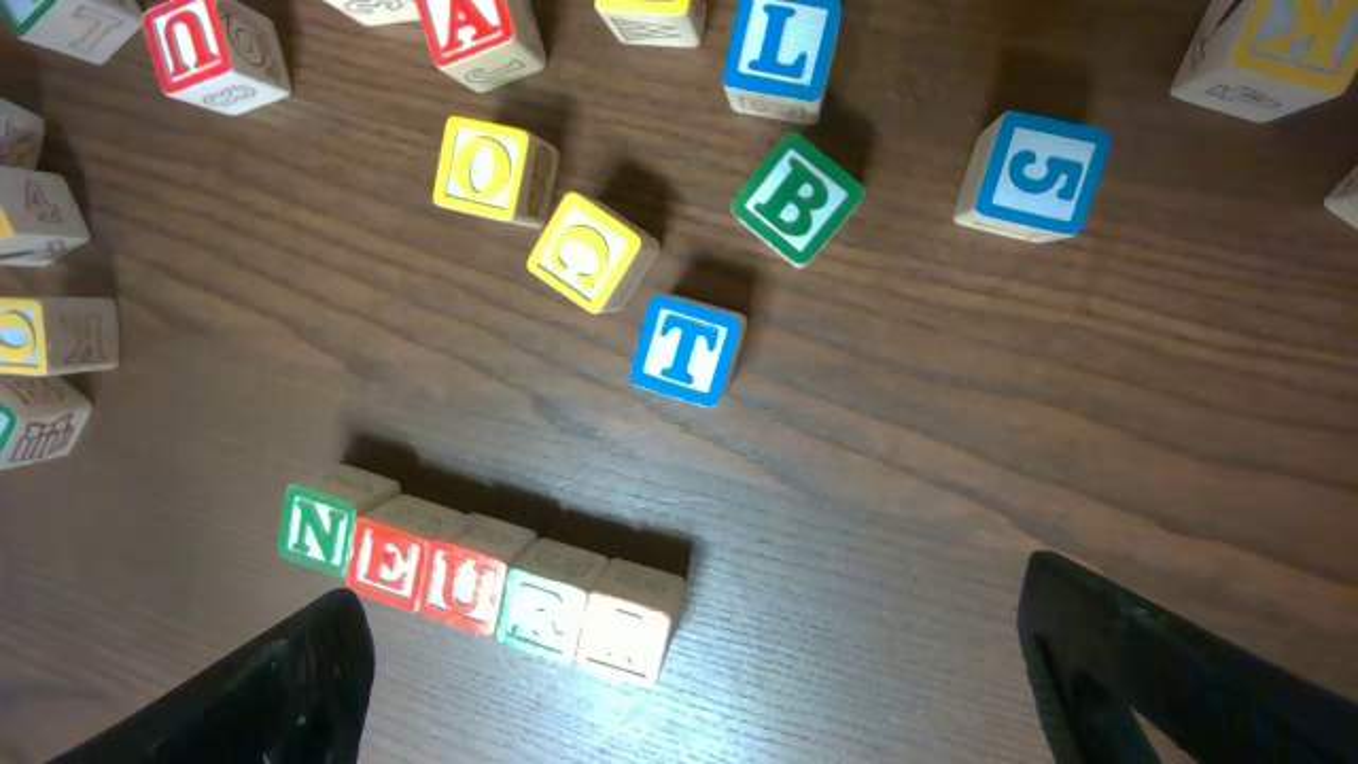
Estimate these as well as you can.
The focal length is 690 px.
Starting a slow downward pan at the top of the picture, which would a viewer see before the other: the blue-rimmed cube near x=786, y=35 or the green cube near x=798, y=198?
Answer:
the blue-rimmed cube
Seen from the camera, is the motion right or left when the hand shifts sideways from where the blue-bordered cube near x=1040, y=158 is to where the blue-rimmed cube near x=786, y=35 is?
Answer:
left
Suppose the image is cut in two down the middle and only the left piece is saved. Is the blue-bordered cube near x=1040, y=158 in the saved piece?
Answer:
no
